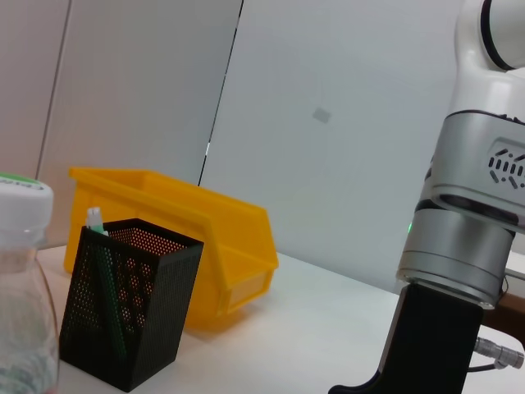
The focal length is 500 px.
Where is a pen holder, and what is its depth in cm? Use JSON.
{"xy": [126, 315], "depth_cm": 37.2}
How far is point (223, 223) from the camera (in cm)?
61.5
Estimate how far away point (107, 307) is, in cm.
37.6
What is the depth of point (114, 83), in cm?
66.5
